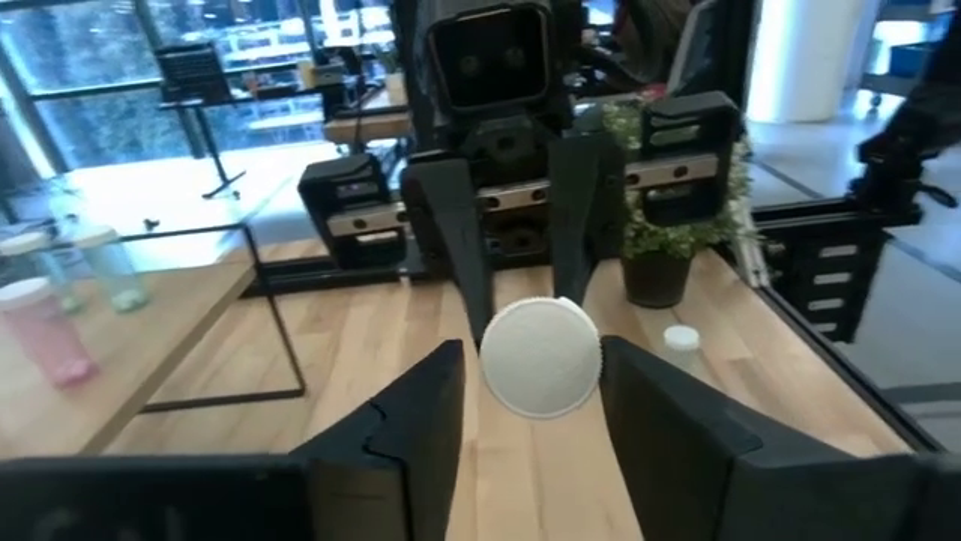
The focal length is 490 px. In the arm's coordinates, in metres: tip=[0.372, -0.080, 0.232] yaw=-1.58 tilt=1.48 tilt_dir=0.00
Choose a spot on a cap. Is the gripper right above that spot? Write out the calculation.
Cap: at (539, 356)
Spot straight below the gripper: (530, 360)
Error right in the image ≈ 0.002 m
Error up in the image ≈ -0.006 m
Image right, in the arm's axes = (cos(yaw), sin(yaw)) = (cos(-1.58), sin(-1.58)) = (-0.009, -1.000)
Image up, in the arm's axes = (-sin(yaw), cos(yaw)) = (1.000, -0.009)
Move = error right × image right + error up × image up = 0.002 × (-0.009, -1.000) + (-0.006) × (1.000, -0.009) = (-0.006, -0.002) m
New position = tip + move = (0.372, -0.080) + (-0.006, -0.002) = (0.366, -0.082) m
Distance to move = √((-0.006)² + (-0.002)²) = 0.006 m
Lined up (within 0.02 m)? 0.006 < 0.02, so yes
